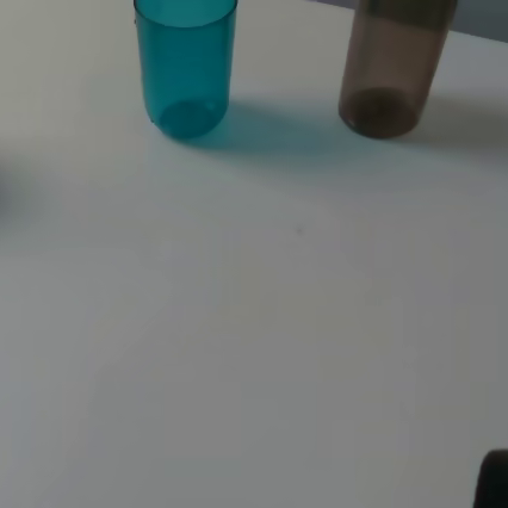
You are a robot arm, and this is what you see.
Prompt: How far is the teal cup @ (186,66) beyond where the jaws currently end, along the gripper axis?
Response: 31.6 cm

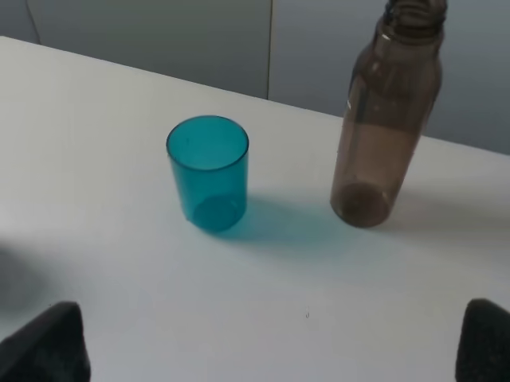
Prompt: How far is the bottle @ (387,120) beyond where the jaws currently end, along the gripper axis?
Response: 24.7 cm

